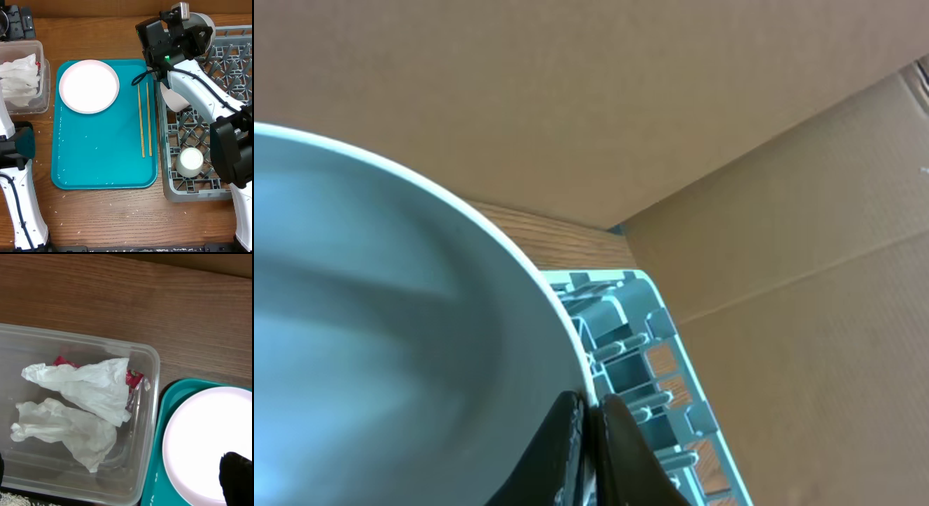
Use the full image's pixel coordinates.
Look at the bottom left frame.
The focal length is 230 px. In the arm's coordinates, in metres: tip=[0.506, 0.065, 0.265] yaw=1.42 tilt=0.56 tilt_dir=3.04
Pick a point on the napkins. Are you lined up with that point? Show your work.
Napkins: at (91, 387)
Spot straight below the gripper: (116, 422)
Error right in the picture ≈ -0.035 m
Error up in the picture ≈ 0.047 m
Picture right, in the arm's axes = (cos(yaw), sin(yaw)) = (cos(1.42), sin(1.42)) = (0.150, 0.989)
Picture up, in the arm's axes = (-sin(yaw), cos(yaw)) = (-0.989, 0.150)
Move = error right × picture right + error up × picture up = -0.035 × (0.150, 0.989) + 0.047 × (-0.989, 0.150) = (-0.052, -0.028) m
Target = tip + move = (0.506, 0.065) + (-0.052, -0.028) = (0.454, 0.037) m
Distance to move = √((-0.052)² + (-0.028)²) = 0.059 m
Lined up (within 0.02 m)? 0.059 ≥ 0.02, so no
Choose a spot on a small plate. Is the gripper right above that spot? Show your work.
Small plate: at (224, 443)
Spot straight below the gripper: (116, 422)
Error right in the picture ≈ 0.164 m
Error up in the picture ≈ -0.033 m
Picture right, in the arm's axes = (cos(yaw), sin(yaw)) = (cos(1.42), sin(1.42)) = (0.150, 0.989)
Picture up, in the arm's axes = (-sin(yaw), cos(yaw)) = (-0.989, 0.150)
Move = error right × picture right + error up × picture up = 0.164 × (0.150, 0.989) + (-0.033) × (-0.989, 0.150) = (0.057, 0.157) m
Target = tip + move = (0.506, 0.065) + (0.057, 0.157) = (0.563, 0.222) m
Distance to move = √(0.057² + 0.157²) = 0.167 m
Lined up (within 0.02 m)? 0.167 ≥ 0.02, so no
